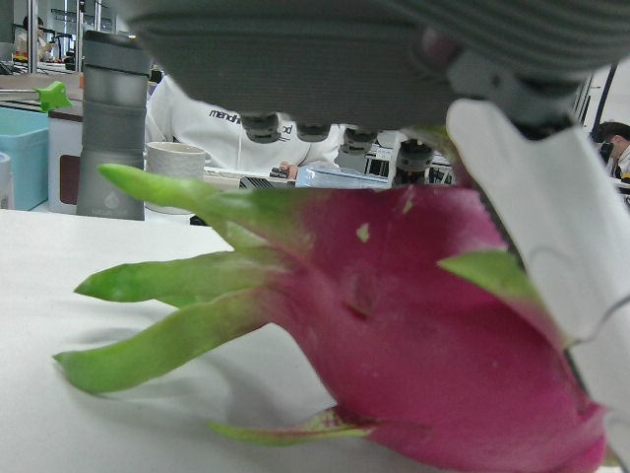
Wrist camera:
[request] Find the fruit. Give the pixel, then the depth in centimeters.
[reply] (414, 325), 12.3 centimeters
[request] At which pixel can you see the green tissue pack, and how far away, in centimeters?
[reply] Not in this picture.
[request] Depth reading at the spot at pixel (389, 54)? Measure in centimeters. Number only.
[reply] 8.3
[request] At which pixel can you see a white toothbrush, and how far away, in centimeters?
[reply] Not in frame.
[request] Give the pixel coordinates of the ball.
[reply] Not found.
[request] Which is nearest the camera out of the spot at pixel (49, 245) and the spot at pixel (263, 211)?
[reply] spot at pixel (263, 211)
